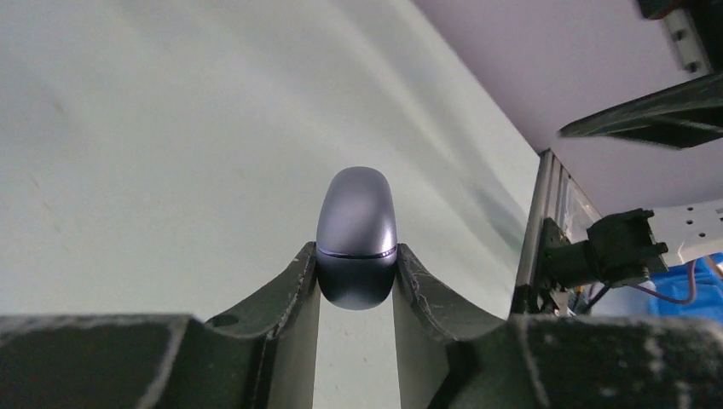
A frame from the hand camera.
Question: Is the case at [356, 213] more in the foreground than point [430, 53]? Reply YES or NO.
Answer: YES

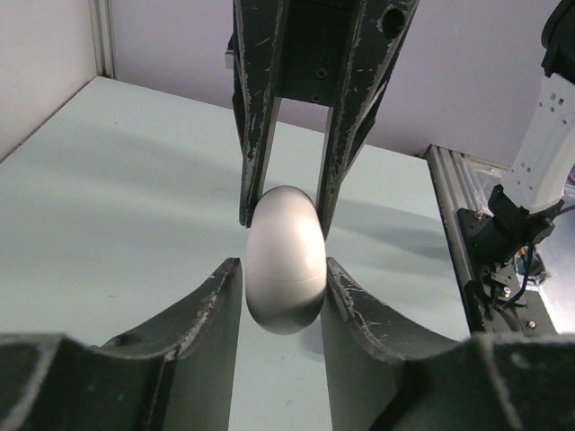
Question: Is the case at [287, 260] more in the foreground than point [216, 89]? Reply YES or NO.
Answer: YES

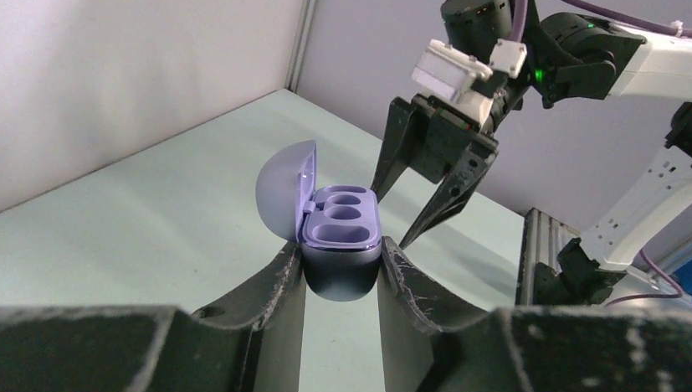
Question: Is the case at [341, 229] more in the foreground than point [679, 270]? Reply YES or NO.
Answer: YES

